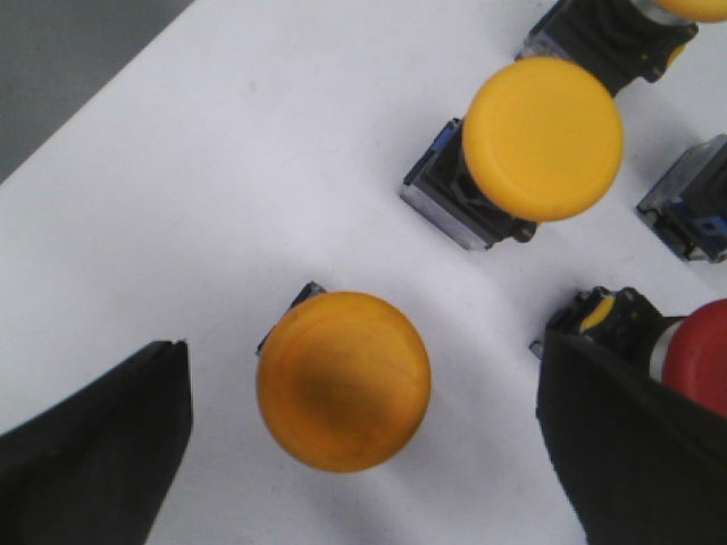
* **the surface at (43, 300) depth from viewpoint (cm):** 18.4
* **Euclidean distance the surface at (156, 153) to the surface at (43, 300) (cm):** 6.0
* **the surface at (561, 108) distance from viewpoint (cm):** 13.0
* **camera distance the surface at (295, 256) minus the surface at (662, 421) (cm):** 11.8
* **camera depth of the surface at (445, 117) (cm):** 20.6
* **range to the surface at (543, 278) (cm):** 20.5
* **distance camera to the surface at (156, 153) (cm):** 19.2
* **true distance the surface at (543, 278) to the surface at (561, 108) (cm):** 8.9
